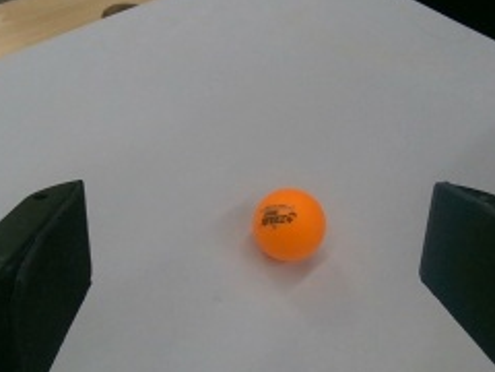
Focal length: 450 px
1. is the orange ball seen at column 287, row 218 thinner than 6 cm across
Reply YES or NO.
YES
